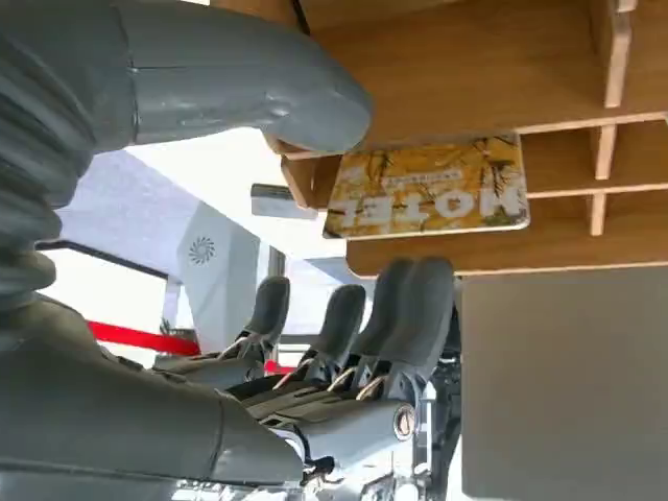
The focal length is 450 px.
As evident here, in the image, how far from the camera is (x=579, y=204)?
0.540 feet

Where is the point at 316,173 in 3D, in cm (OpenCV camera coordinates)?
(-0.6, -2.8, 16.8)

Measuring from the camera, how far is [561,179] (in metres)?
0.14

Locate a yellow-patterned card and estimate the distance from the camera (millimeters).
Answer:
(428, 187), 120 millimeters

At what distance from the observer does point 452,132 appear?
127mm

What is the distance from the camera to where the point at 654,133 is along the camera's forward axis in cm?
13.4

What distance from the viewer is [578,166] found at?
139 millimetres

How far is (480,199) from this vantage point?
0.366 ft

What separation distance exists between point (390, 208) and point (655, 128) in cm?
9.2

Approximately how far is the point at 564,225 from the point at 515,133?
0.06 m

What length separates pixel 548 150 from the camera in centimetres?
14.6

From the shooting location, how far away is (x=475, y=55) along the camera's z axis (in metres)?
0.14

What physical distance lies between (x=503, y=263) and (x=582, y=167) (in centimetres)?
4.3

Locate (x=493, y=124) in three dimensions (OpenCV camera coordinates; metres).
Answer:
(0.045, -0.036, 0.124)
